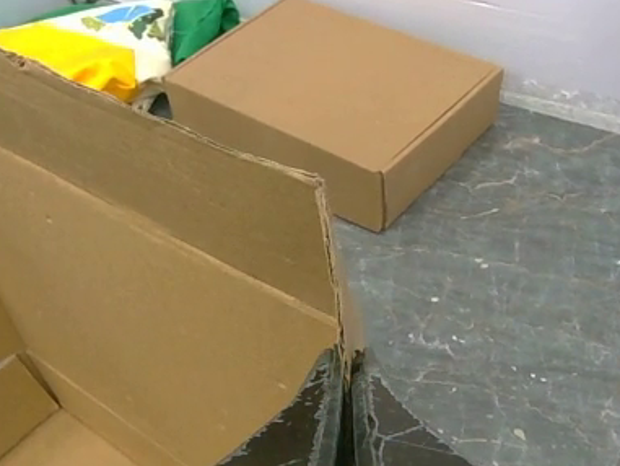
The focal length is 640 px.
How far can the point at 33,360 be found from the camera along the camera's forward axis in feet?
1.325

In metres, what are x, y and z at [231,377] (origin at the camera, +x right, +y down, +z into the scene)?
(-0.028, 0.052, 0.229)

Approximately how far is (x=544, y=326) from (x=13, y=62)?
14.80 inches

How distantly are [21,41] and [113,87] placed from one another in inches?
5.99

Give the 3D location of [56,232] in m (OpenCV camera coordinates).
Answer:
(-0.098, 0.000, 0.255)

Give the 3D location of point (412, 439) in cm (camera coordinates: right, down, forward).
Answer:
(1.5, 2.9, 8.8)

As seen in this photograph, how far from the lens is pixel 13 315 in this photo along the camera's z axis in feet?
1.201

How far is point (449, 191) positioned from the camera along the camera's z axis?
1.831 feet

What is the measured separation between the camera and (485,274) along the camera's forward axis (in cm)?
48.7

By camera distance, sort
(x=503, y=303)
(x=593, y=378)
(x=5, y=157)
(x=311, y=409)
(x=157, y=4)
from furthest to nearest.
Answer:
1. (x=157, y=4)
2. (x=503, y=303)
3. (x=593, y=378)
4. (x=5, y=157)
5. (x=311, y=409)

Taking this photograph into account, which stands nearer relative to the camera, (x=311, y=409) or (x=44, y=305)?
(x=311, y=409)

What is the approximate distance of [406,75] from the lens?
1.897ft

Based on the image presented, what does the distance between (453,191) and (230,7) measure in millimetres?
382

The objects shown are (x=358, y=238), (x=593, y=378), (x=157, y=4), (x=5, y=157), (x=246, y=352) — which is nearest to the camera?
(x=246, y=352)

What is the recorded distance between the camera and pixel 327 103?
0.561 m

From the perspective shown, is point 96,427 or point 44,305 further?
point 96,427

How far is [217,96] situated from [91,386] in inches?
12.28

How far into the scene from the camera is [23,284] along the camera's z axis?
0.321m

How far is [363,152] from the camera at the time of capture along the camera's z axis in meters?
0.510

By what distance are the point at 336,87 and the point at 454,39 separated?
142mm

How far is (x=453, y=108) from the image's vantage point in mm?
538

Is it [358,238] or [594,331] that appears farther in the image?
[358,238]

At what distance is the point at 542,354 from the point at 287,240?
33.0 centimetres
